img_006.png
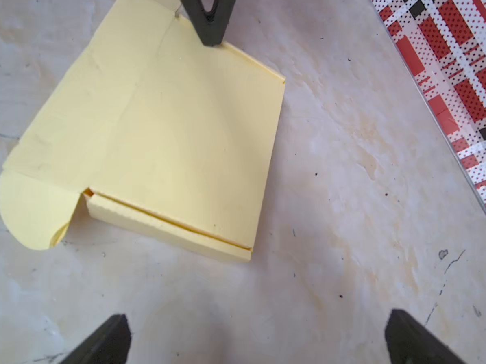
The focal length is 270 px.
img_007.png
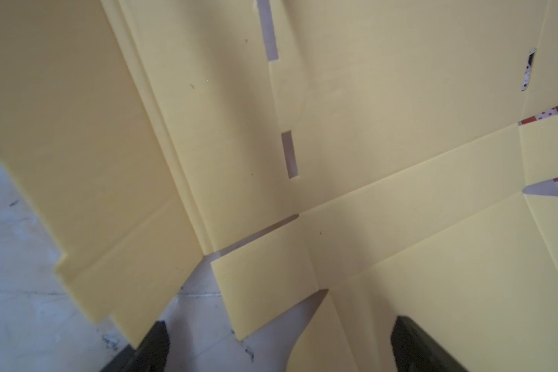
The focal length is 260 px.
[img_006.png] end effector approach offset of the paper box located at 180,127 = 0.114 metres
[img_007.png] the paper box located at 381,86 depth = 0.114 metres
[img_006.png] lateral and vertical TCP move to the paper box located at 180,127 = 0.046 metres to the left and 0.032 metres up
